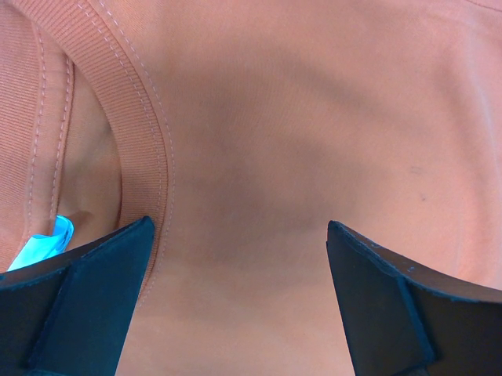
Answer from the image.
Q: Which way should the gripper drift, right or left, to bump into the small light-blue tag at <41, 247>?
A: Left.
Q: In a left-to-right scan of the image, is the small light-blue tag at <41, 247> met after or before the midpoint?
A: Before.
